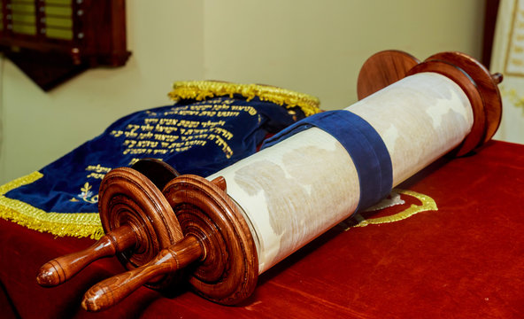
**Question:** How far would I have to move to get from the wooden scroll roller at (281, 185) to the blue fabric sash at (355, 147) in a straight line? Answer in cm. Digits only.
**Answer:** 15.9

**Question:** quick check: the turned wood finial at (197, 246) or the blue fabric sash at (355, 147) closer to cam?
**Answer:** turned wood finial

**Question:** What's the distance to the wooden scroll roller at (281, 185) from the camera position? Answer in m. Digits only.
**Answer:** 1.050

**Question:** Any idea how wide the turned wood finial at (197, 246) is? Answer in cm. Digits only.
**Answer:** 15.7

